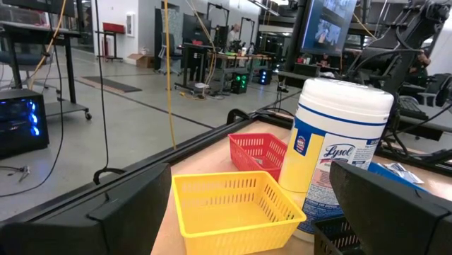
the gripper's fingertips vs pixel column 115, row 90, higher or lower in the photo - lower
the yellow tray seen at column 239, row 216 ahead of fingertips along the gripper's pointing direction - 17.9cm
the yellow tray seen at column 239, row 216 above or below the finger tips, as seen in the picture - below
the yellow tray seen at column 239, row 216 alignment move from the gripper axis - right by 0.6cm, down by 18.1cm
